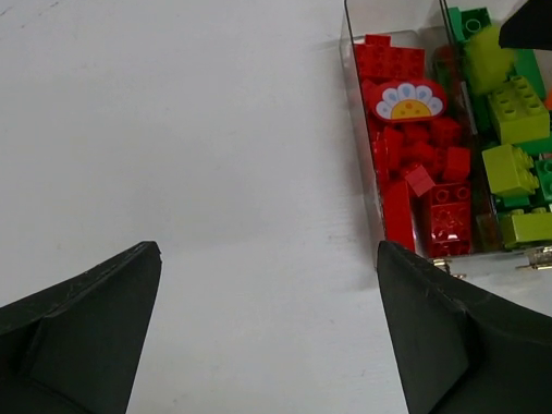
- My fingers vs the lime brick @ (519, 112): how far apart, left to right in cm? Number only. Count right as positive.
= +18.1
- What's the distance from the claw tips to the small square olive-green brick @ (522, 229) in cm? Number only.
= 23.2
- Give the along-axis distance from the fingertip plane to the lime brick @ (519, 112). Measure in cm. Number only.
= 16.4
